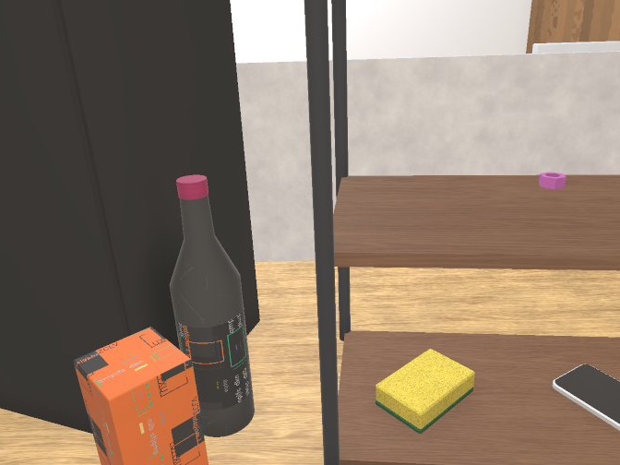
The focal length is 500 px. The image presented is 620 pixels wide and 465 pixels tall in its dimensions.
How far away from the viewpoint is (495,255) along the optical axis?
42.3 cm

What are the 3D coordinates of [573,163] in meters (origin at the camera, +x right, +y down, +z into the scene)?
(0.569, -0.148, 1.062)

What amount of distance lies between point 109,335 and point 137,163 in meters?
0.180

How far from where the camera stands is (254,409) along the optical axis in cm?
62.3

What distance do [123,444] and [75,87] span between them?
29.3 cm

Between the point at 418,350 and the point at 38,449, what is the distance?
48.6 centimetres

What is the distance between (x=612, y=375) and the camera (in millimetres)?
632

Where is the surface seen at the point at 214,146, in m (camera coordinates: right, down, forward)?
(-0.120, -0.109, 0.640)

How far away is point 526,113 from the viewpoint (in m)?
1.026

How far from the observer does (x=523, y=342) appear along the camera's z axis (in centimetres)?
70.5

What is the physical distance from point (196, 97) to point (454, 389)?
457 millimetres

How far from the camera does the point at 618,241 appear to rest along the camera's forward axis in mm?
436

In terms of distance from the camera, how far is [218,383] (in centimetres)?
56.1

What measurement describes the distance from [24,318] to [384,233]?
40.9cm

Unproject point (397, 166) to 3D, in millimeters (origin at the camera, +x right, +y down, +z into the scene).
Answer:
(189, -143, 1078)

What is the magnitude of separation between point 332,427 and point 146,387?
20.6 centimetres

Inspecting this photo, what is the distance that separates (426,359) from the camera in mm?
634

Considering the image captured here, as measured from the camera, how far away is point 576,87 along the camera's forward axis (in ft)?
3.290
